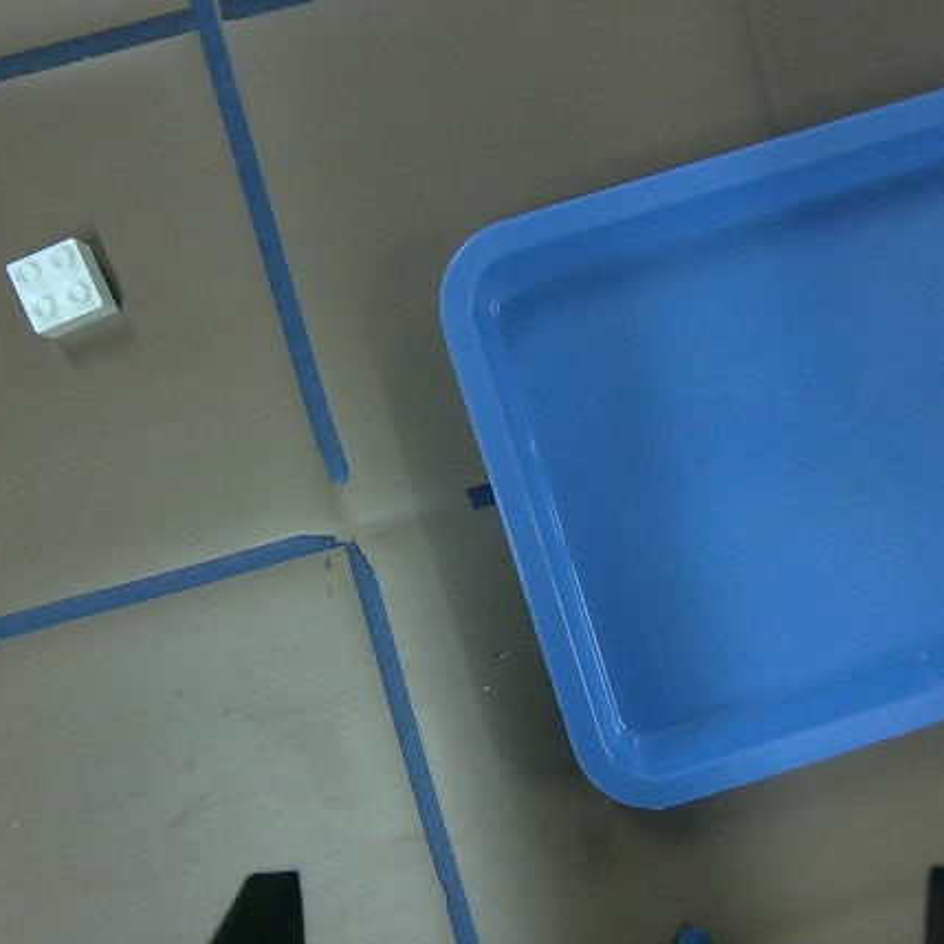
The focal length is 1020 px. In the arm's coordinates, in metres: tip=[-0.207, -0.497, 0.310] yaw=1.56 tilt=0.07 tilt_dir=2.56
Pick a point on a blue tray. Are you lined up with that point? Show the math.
Blue tray: pixel (854, 412)
Where the gripper would land: (546, 614)
Offset right in the image ≈ 0.146 m
Offset up in the image ≈ 0.088 m
Image right, in the arm's axes = (cos(yaw), sin(yaw)) = (cos(1.56), sin(1.56)) = (0.011, 1.000)
Image up, in the arm's axes = (-sin(yaw), cos(yaw)) = (-1.000, 0.011)
Move = offset right × image right + offset up × image up = 0.146 × (0.011, 1.000) + 0.088 × (-1.000, 0.011) = (-0.086, 0.147) m
New position = tip + move = (-0.207, -0.497) + (-0.086, 0.147) = (-0.293, -0.350) m
Distance to move = √((-0.086)² + 0.147²) = 0.170 m
Lined up (within 0.02 m)? 0.170 ≥ 0.02, so no
